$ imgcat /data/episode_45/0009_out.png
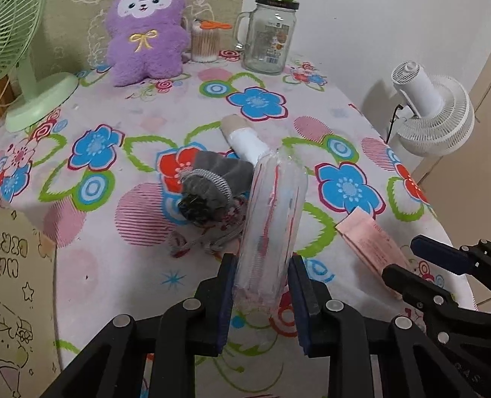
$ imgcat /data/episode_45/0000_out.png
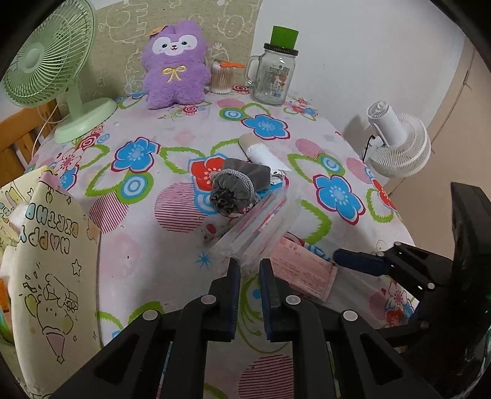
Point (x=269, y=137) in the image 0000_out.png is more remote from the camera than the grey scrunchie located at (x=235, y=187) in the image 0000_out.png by one hundred seventeen millimetres.
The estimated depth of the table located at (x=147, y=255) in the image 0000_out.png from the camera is one hundred fifty millimetres.
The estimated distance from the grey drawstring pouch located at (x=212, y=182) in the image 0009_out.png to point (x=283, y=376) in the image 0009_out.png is one hundred forty-five millimetres.
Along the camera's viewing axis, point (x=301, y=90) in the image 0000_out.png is four hundred seventy-two millimetres out.
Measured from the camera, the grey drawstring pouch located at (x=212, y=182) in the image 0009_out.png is one hundred sixty-two millimetres away.
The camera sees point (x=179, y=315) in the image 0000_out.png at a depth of sixty-seven millimetres.
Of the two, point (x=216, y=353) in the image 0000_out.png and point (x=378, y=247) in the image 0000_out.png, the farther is point (x=378, y=247) in the image 0000_out.png.
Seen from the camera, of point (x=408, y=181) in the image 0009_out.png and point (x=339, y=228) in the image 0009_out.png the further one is point (x=408, y=181) in the image 0009_out.png.
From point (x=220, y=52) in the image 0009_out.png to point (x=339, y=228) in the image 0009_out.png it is four hundred sixteen millimetres.
